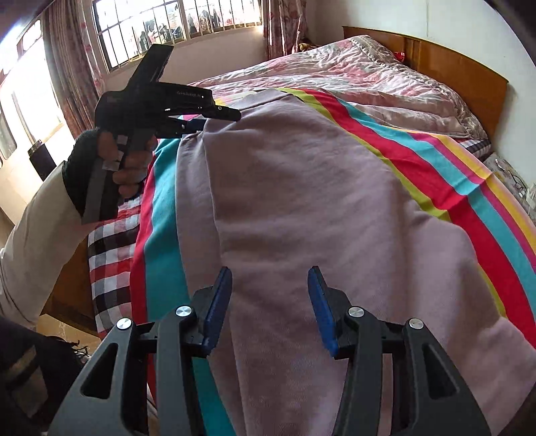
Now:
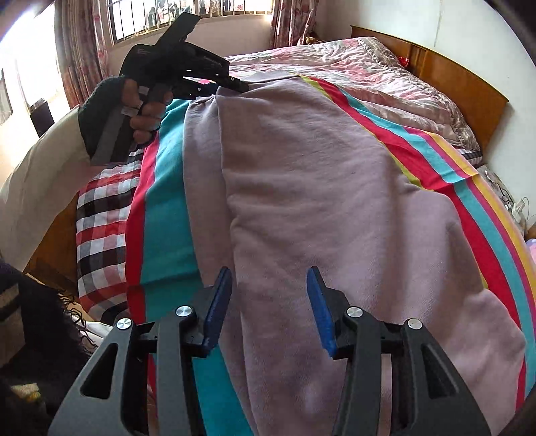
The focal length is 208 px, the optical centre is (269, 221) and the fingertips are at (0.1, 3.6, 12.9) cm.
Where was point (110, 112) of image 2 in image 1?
[92, 167]
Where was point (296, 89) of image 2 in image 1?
[288, 111]
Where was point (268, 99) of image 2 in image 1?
[259, 127]
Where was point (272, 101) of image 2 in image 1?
[263, 130]
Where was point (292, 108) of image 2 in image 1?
[285, 136]
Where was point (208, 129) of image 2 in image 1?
[199, 170]
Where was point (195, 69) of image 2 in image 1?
[175, 106]
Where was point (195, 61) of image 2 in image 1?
[172, 98]
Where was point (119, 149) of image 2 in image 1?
[106, 206]
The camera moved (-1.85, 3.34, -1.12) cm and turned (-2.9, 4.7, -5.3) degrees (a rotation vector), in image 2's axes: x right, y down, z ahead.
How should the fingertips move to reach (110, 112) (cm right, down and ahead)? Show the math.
In image 1: (92, 167)
Lens distortion: noticeable, but triangulation still works here
With the camera's turn undone = (92, 167) rotated by (2.9, -4.7, 5.3) degrees = (64, 132)
Parallax in x = 64 − 110 = -46 px
Pixels from centre = 64 − 269 = -205 px
Depth = (focal length × move right − pixels from centre × move ahead) ÷ parallax = (208 × (-1.85) − (-205) × (-1.12)) ÷ (-46) = (-384.8 − 229.6) ÷ (-46) = -614.4 ÷ (-46) = 13.4 cm
Right of the camera ≈ -15.4 cm
Down from the camera ≈ -10.6 cm
Offset = (right, down, depth) − fingertips = (-15.4, -10.6, 13.4) − (0.1, 3.6, 12.9) = (-15.5, -14.2, 0.5) cm
Between the fingers? no
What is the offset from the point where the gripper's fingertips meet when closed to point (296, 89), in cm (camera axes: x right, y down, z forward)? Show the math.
In image 1: (288, 111)
Lens distortion: too large to triangulate
Depth by eye ≈ 26.0 cm
Right of the camera ≈ 3.9 cm
Down from the camera ≈ -19.6 cm
Offset = (right, down, depth) − fingertips = (3.9, -19.6, 26.0) − (0.1, 3.6, 12.9) = (3.8, -23.2, 13.1) cm
Between the fingers? no
